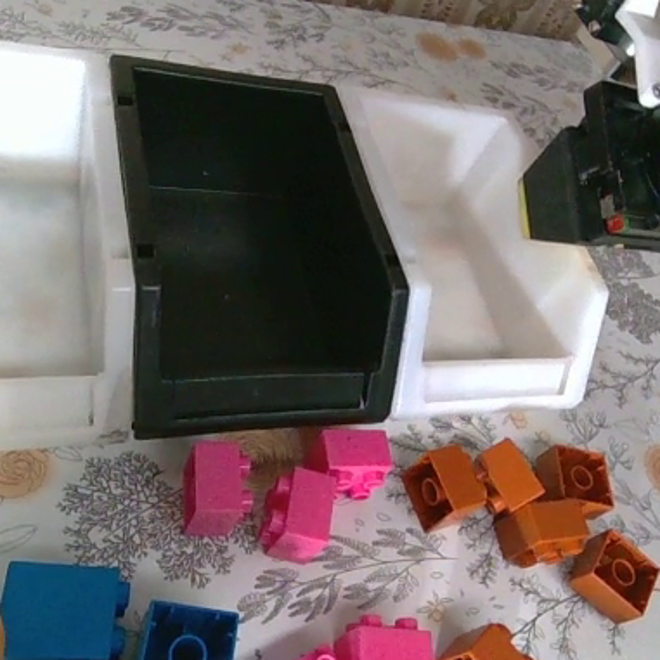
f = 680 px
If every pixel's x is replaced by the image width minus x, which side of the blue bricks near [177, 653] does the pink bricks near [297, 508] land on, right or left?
left
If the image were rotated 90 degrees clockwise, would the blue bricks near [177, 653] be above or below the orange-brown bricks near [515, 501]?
above
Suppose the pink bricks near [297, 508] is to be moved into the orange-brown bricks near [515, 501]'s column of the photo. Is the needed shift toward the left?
no
